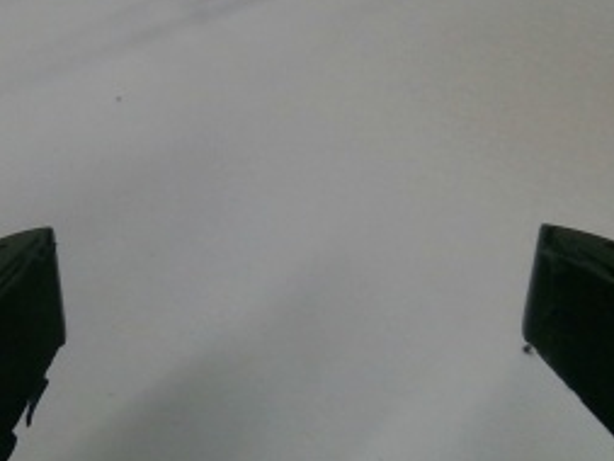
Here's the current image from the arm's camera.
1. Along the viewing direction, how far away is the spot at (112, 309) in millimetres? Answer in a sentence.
The depth at the spot at (112, 309) is 151 mm.
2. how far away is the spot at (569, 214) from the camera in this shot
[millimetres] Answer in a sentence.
From the viewpoint of this photo, the spot at (569, 214) is 213 mm away.
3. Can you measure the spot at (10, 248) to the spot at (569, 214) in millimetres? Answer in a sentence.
Measured point to point, the spot at (10, 248) and the spot at (569, 214) are 198 mm apart.
